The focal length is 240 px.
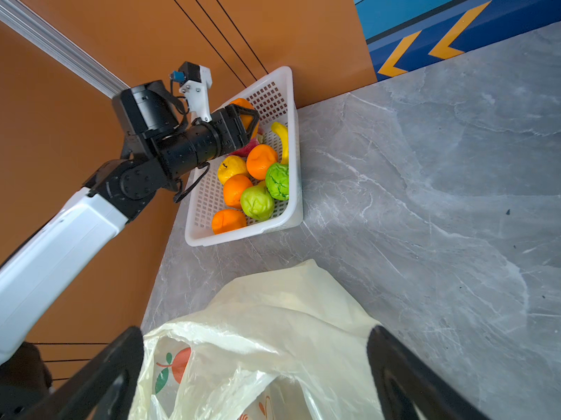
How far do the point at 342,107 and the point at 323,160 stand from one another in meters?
0.125

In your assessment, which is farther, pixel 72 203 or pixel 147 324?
pixel 147 324

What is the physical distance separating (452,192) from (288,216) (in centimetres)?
23.1

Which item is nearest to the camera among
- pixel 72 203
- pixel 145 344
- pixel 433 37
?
pixel 72 203

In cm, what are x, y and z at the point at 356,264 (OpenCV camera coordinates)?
(11.8, 8.1, 39.2)

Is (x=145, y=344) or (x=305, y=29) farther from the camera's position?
(x=305, y=29)

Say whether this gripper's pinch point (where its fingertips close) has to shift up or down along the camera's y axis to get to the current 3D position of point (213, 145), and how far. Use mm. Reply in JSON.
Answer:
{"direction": "up", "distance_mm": 149}

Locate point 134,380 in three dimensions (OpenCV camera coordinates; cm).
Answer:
(-5.6, 6.1, 8.5)

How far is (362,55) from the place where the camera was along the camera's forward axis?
1.566 feet

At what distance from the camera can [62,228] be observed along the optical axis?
236 millimetres

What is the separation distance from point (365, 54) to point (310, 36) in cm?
11.1

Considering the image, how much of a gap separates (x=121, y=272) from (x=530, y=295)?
806mm

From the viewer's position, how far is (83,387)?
6.1 cm

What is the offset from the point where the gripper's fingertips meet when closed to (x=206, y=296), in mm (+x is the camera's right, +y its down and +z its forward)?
(-163, 138, 437)

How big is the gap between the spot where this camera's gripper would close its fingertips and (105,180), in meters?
0.271

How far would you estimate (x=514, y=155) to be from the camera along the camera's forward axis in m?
0.341

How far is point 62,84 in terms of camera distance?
529 mm

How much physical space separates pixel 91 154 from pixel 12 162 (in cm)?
15.4

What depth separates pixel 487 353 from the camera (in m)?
0.288

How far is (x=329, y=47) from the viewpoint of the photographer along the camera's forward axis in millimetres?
472

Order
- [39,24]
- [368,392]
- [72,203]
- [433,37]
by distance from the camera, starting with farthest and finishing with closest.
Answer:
[39,24]
[433,37]
[72,203]
[368,392]

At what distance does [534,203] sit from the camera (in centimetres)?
31.4

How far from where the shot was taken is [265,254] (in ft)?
1.603

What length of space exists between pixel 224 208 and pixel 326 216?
0.256 m

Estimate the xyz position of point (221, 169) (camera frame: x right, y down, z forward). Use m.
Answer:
(-0.146, -0.092, 0.559)

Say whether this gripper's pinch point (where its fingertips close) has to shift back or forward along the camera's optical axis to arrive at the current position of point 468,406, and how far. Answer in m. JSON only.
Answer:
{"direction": "back", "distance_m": 0.030}
